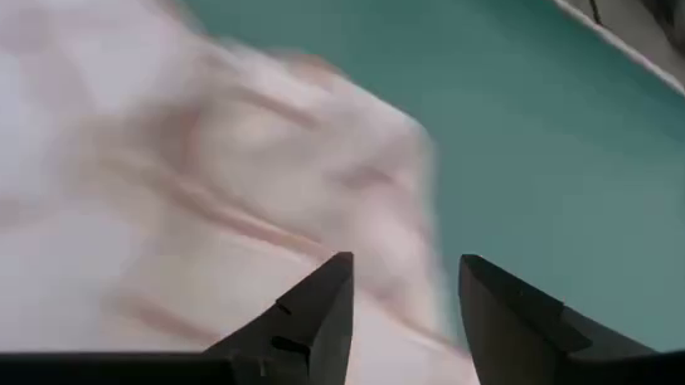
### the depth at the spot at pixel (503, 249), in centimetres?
It's roughly 27.2 centimetres from the lens.

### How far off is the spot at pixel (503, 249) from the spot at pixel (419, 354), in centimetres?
Best guess: 10.9 centimetres.

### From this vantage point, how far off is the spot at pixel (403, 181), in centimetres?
Its depth is about 25.6 centimetres.

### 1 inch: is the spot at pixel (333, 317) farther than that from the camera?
Yes

